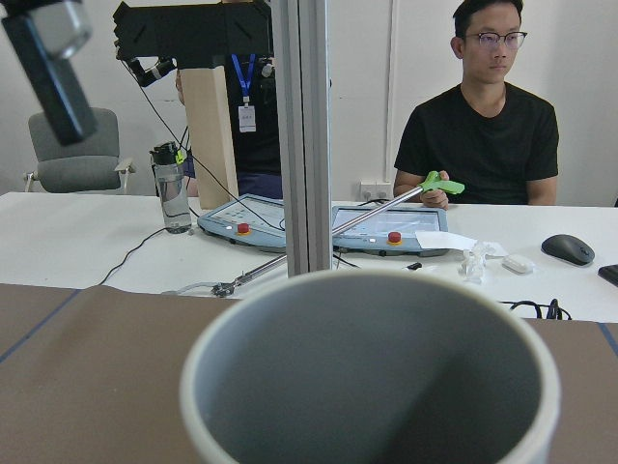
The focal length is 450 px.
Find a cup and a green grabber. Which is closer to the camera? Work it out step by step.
Cup: at (354, 366), depth ≈ 13.9 cm
Green grabber: at (432, 183), depth ≈ 118.5 cm
Depths: 13.9 < 118.5
Answer: cup
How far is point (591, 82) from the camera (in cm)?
220.0
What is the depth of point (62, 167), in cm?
231.9
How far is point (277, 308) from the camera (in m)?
0.12
